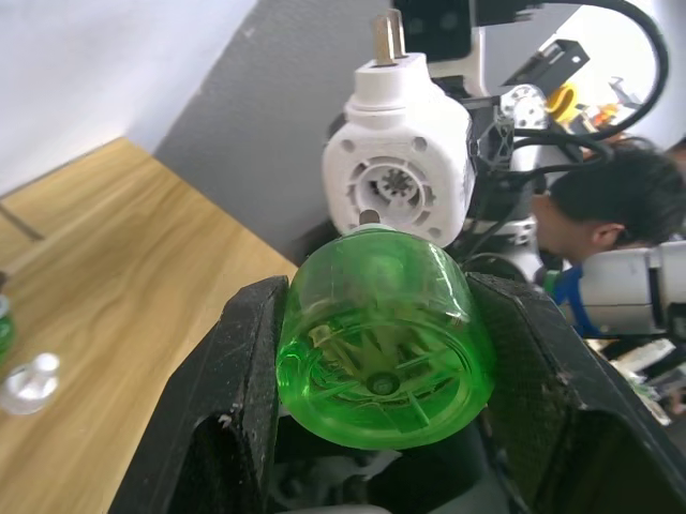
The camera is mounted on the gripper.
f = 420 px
<question>Camera-wise, the surface at (474, 314) or the surface at (92, 316), which is closer?</question>
<answer>the surface at (474, 314)</answer>
<question>Camera-wise, the surface at (175, 254) or the surface at (301, 62), which is closer?</question>
<answer>the surface at (175, 254)</answer>
<question>Camera-wise, the surface at (396, 390) or the surface at (244, 487), which is closer?</question>
<answer>the surface at (244, 487)</answer>
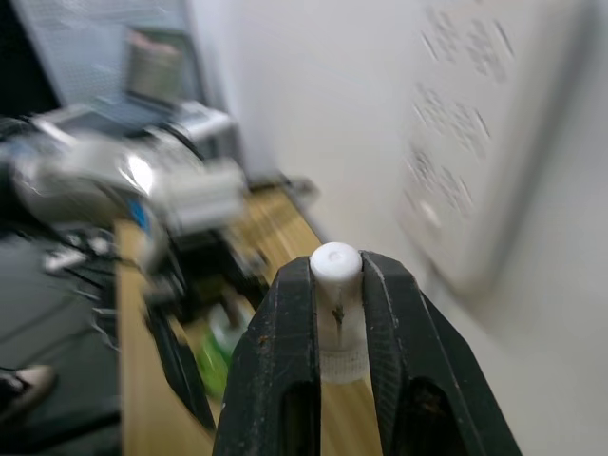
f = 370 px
<question>Camera-wise, the small white cap at (337, 271) or the surface at (404, 302), which is closer?</question>
<answer>the surface at (404, 302)</answer>
<question>Camera-wise, the surface at (495, 33) or the surface at (461, 92), which is closer?</question>
<answer>the surface at (495, 33)</answer>
<question>Camera-wise, the surface at (457, 155) or the surface at (126, 152), which is closer?</question>
<answer>the surface at (457, 155)</answer>
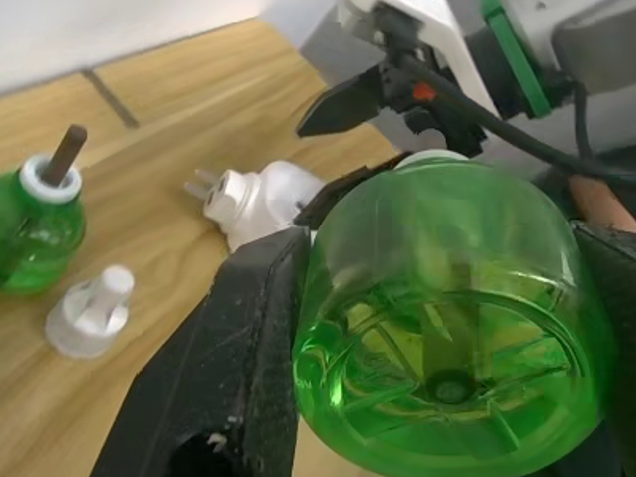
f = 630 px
<question>Camera-wise, the surface at (129, 248) or the surface at (586, 366), which is closer?</question>
<answer>the surface at (586, 366)</answer>
<question>Camera-wise, the green liquid bottle at (441, 295) or the surface at (440, 53), which is closer?</question>
<answer>the green liquid bottle at (441, 295)</answer>
<question>Camera-wise, the surface at (552, 357) or the surface at (59, 45), which is closer?</question>
<answer>the surface at (552, 357)</answer>
